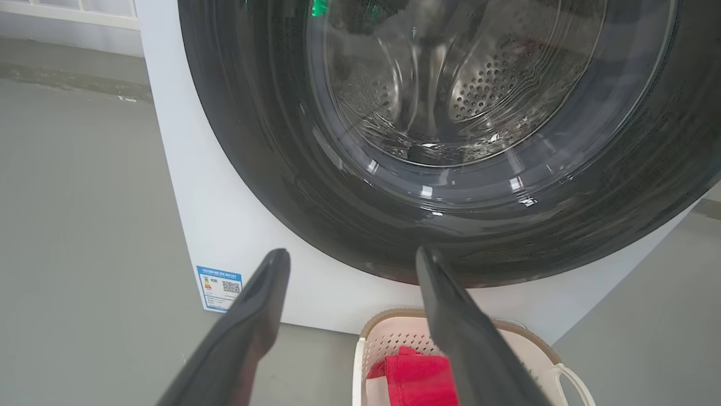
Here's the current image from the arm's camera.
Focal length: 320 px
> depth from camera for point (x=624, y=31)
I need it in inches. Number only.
10
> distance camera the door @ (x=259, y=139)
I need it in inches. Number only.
12
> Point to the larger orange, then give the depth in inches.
no larger orange in view
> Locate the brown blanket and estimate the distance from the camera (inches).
not in view
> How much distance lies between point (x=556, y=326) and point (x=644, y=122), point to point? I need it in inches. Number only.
14
